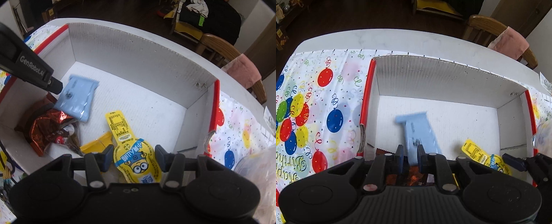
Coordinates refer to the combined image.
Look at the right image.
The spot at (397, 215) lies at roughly 0.042 m from the camera.
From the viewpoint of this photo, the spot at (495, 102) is 0.258 m away.
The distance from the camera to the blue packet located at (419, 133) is 0.223 m.
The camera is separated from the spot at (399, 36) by 0.321 m.
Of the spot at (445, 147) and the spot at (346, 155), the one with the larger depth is the spot at (445, 147).
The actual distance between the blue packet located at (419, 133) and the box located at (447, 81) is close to 0.098 m.
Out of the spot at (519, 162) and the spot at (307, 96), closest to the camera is the spot at (519, 162).
